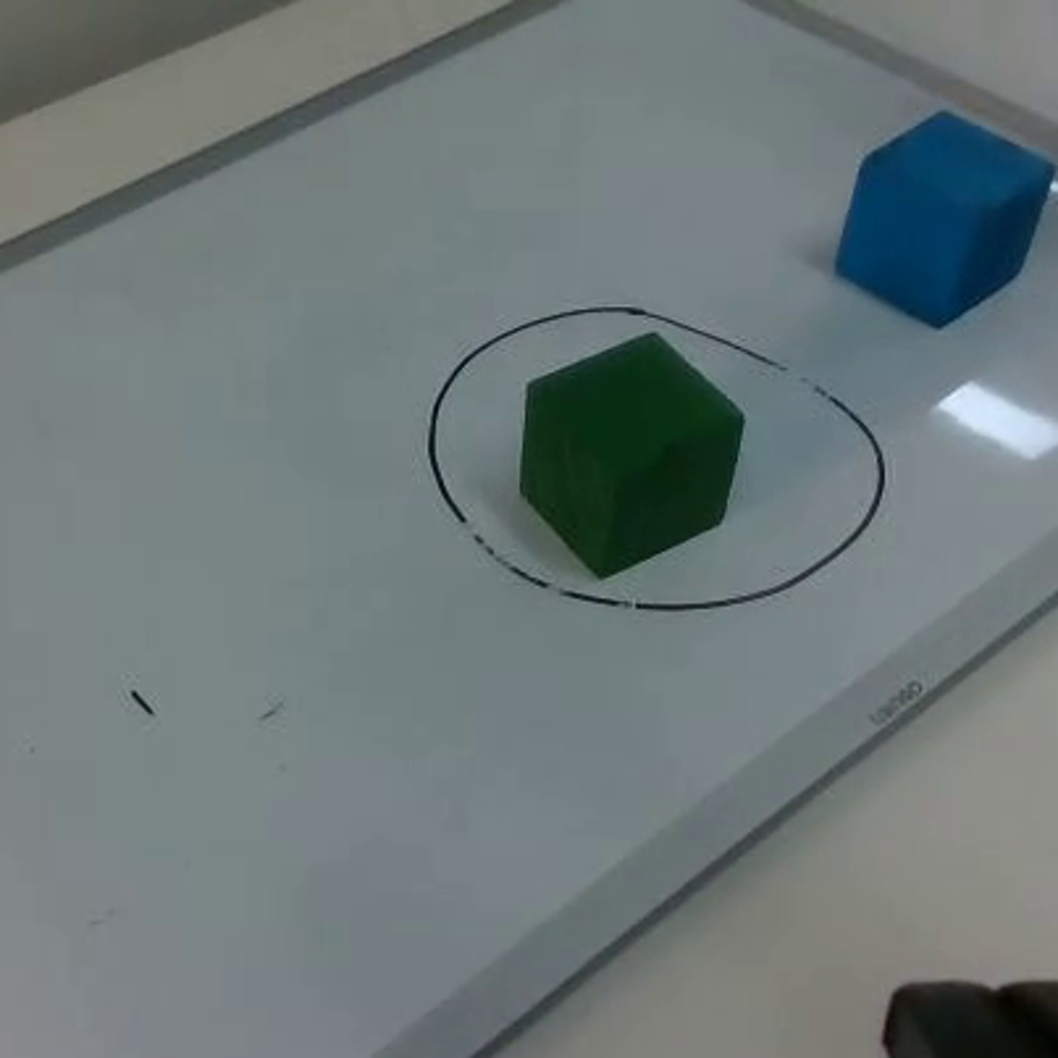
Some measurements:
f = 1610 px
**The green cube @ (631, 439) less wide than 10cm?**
Yes

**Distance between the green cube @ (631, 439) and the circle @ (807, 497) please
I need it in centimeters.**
8.7cm

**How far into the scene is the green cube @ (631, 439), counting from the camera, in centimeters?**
49.7cm

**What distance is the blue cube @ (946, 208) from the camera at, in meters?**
0.574m

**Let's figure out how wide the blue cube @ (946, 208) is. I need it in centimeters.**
7.1cm

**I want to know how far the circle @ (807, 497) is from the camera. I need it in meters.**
0.550m

